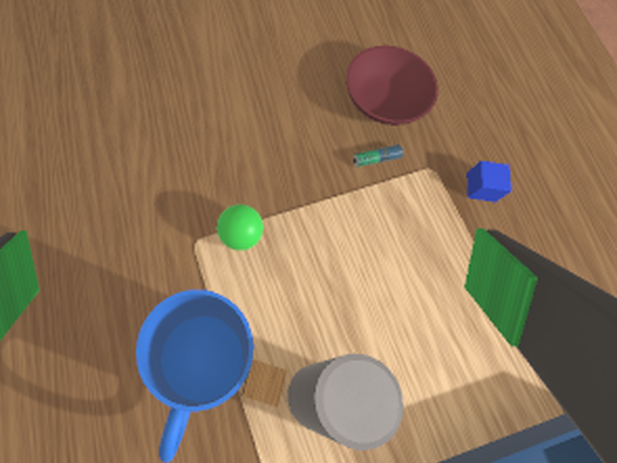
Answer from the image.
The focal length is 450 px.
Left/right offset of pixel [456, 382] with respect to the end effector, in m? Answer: Roughly 0.182 meters to the right for pixel [456, 382].
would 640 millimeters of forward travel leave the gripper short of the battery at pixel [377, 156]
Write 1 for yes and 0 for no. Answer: 0
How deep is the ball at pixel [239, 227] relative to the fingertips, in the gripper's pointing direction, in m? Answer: Roughly 0.261 meters.
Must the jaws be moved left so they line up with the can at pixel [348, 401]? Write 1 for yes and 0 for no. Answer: 0
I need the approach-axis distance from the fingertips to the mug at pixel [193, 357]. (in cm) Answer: 21.1 centimeters forward.
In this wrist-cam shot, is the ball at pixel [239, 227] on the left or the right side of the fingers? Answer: left
